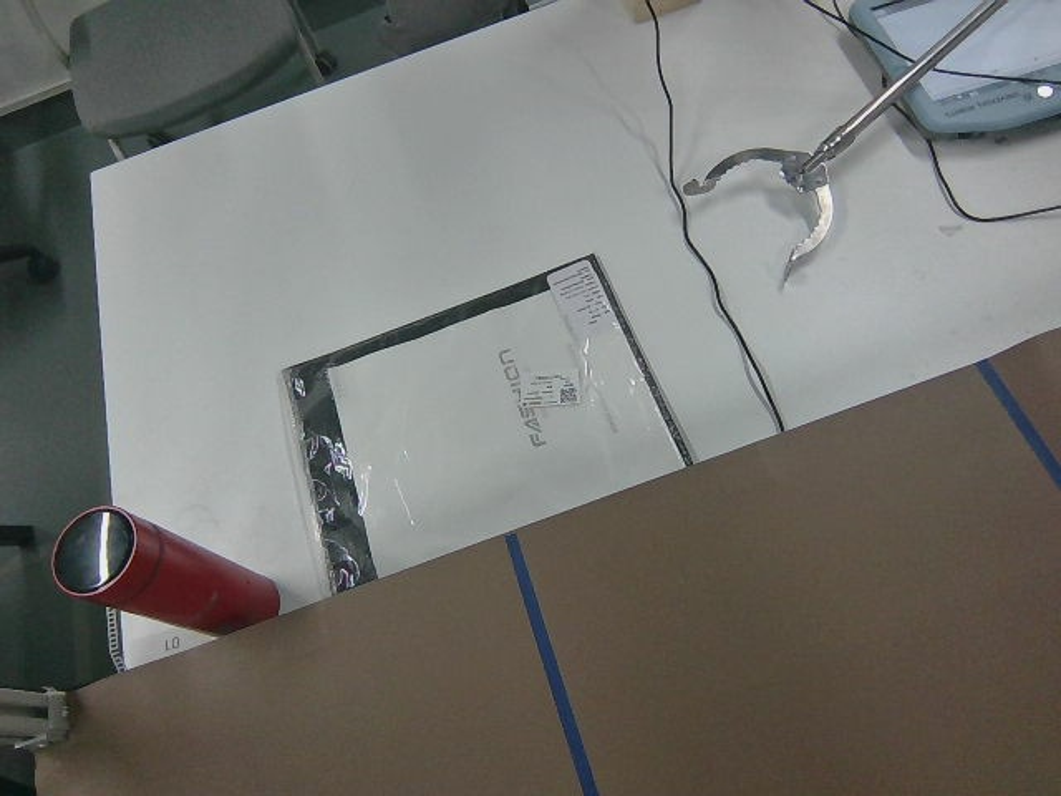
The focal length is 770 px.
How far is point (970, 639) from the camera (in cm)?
53.2
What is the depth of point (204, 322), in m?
0.88
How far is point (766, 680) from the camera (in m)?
0.54
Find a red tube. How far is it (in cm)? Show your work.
Position in the image: (116, 559)
Edge pixels: (156, 617), (178, 536)
Size in the image = √((178 − 156)² + (617 − 536)²) = 84 px
True size ≈ 6.1 cm
Depth = focal length × true size / size in the image = 770 × 6.1 / 84 = 55.9 cm
